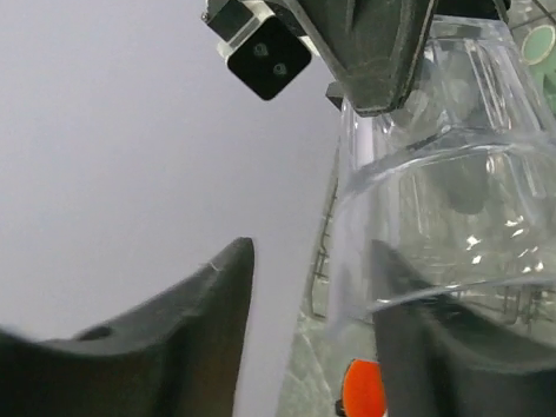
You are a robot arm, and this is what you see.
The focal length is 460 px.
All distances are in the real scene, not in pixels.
[INFO] point [178, 324] / point [338, 6] distance: 12 centimeters
[INFO] depth of point [165, 299]: 10 centimeters
[INFO] camera-to-point [178, 324] distance: 9 centimeters
[INFO] point [238, 217] vs point [110, 196] nearer camera: Point [110, 196]
[INFO] point [395, 107] depth (from camera): 12 centimeters
